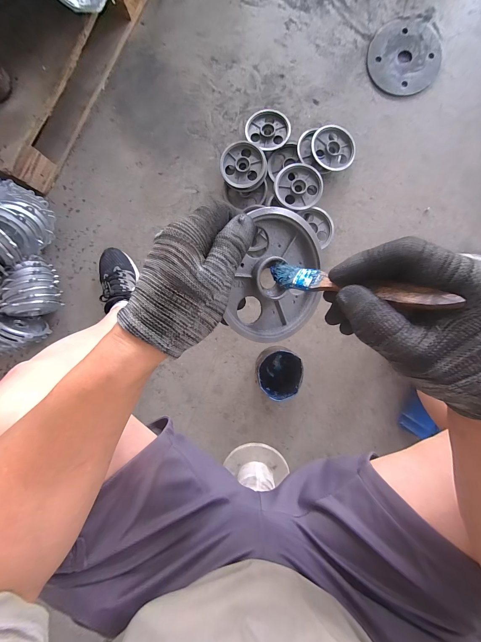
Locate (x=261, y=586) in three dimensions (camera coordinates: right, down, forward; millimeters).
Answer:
(23, 295, 269)

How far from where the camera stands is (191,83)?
2.288ft

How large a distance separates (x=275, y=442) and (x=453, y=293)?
2.296 ft

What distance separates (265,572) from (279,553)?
4.7cm

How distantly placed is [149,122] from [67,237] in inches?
16.59

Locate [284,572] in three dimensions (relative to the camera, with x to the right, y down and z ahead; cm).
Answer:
(5.2, 29.5, 28.3)

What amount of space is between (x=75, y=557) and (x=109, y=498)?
2.03 inches

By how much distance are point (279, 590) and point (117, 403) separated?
0.285 m

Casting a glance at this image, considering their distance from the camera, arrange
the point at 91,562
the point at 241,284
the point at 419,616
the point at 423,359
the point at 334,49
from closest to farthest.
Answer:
1. the point at 423,359
2. the point at 241,284
3. the point at 91,562
4. the point at 419,616
5. the point at 334,49

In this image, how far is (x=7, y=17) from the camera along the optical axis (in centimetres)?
59.5

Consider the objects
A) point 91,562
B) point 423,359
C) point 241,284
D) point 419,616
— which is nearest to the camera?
point 423,359

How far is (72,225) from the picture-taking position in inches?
28.76

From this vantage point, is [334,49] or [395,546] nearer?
[395,546]

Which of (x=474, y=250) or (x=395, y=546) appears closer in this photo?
(x=395, y=546)

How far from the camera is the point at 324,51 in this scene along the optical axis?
68.2 cm

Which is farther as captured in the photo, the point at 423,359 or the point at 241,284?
the point at 241,284

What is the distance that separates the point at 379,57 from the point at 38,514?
1141 mm

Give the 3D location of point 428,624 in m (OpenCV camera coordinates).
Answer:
(0.216, 0.349, 0.277)

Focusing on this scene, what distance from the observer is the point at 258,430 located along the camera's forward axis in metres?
0.722

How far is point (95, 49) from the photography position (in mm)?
663

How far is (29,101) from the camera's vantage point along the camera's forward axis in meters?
0.620

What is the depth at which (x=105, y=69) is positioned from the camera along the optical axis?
69.8 centimetres

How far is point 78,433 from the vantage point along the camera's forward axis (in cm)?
17.4
